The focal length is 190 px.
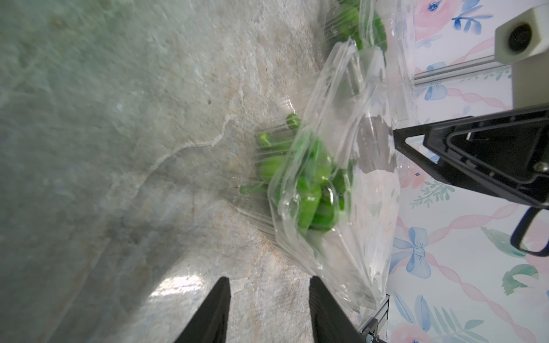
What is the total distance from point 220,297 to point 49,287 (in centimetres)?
5.9

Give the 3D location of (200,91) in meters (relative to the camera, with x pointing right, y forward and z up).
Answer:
(-0.039, 0.108, 0.044)

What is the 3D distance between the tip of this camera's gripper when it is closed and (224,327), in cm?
2.6

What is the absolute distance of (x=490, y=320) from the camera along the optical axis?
0.481m

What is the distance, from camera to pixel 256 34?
0.139 m

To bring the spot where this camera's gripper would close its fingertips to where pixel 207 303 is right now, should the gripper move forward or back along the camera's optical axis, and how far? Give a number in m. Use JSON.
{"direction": "back", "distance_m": 0.021}

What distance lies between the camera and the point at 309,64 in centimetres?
19.7

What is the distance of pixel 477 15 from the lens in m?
0.494

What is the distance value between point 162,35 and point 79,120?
52 mm

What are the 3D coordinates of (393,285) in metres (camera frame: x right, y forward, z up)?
(0.402, 0.626, -0.339)

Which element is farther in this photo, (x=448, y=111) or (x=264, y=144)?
(x=448, y=111)

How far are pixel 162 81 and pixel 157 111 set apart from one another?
0.014 meters

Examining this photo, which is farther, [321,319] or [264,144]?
[264,144]

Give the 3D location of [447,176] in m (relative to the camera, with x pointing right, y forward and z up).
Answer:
(0.184, 0.199, -0.001)

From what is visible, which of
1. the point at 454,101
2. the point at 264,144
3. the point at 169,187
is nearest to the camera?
the point at 169,187

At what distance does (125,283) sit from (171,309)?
28mm

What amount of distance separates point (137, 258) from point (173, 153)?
0.158 ft

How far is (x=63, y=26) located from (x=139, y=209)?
6.8cm

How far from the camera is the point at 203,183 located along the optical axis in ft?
0.363

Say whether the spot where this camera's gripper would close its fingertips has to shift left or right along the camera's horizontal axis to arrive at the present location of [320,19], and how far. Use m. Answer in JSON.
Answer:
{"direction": "right", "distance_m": 0.055}

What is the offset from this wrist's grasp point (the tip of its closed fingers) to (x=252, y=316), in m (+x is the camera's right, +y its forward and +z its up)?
(-0.013, 0.049, -0.050)

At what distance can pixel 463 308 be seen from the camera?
514 millimetres

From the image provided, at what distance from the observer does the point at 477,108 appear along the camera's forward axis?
0.599m

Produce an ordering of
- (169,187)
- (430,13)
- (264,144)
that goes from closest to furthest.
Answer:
(169,187)
(264,144)
(430,13)

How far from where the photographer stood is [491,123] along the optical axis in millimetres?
134

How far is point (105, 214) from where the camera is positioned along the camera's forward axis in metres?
0.078

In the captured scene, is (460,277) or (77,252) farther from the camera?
(460,277)
